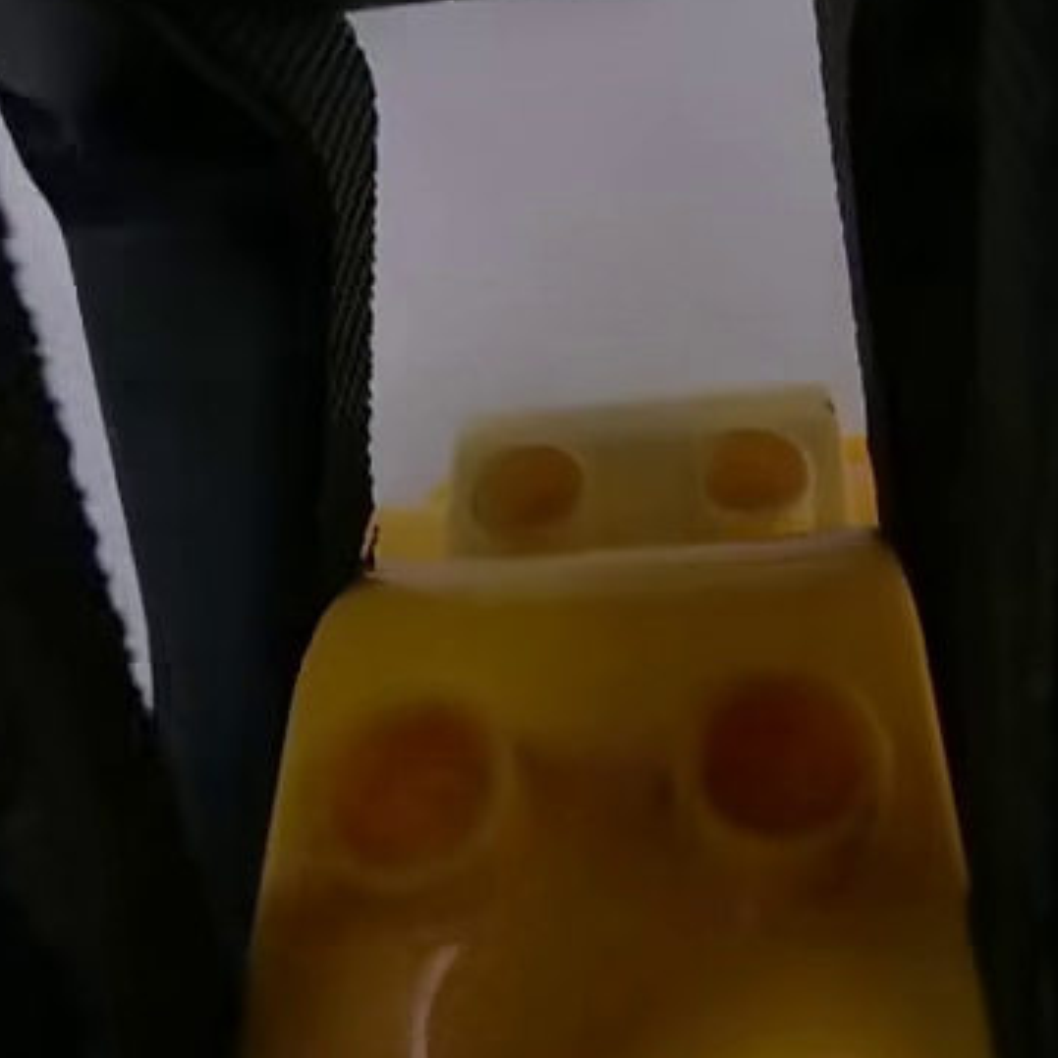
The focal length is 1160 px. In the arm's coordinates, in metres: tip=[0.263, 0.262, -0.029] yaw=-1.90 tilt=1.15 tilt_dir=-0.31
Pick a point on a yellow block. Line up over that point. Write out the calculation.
Yellow block: at (599, 962)
Spot straight below the gripper: (701, 958)
Offset right in the picture ≈ -0.002 m
Offset up in the picture ≈ -0.016 m
Picture right, in the arm's axes = (cos(yaw), sin(yaw)) = (cos(-1.90), sin(-1.90)) = (-0.323, -0.946)
Picture up, in the arm's axes = (-sin(yaw), cos(yaw)) = (0.946, -0.323)
Move = offset right × picture right + offset up × picture up = -0.002 × (-0.323, -0.946) + (-0.016) × (0.946, -0.323) = (-0.014, 0.007) m
Goal = tip + move = (0.263, 0.262) + (-0.014, 0.007) = (0.249, 0.269) m
Distance to move = √((-0.014)² + 0.007²) = 0.016 m
Lined up already (within 0.02 m)? 0.016 < 0.02, so yes
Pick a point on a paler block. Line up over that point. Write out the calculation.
Paler block: at (640, 470)
Spot straight below the gripper: (701, 958)
Offset right in the picture ≈ -0.002 m
Offset up in the picture ≈ 0.024 m
Picture right, in the arm's axes = (cos(yaw), sin(yaw)) = (cos(-1.90), sin(-1.90)) = (-0.323, -0.946)
Picture up, in the arm's axes = (-sin(yaw), cos(yaw)) = (0.946, -0.323)
Move = offset right × picture right + offset up × picture up = -0.002 × (-0.323, -0.946) + 0.024 × (0.946, -0.323) = (0.023, -0.006) m
Goal = tip + move = (0.263, 0.262) + (0.023, -0.006) = (0.286, 0.256) m
Distance to move = √(0.023² + (-0.006)²) = 0.024 m
Lined up already (within 0.02 m)? 0.024 ≥ 0.02, so no
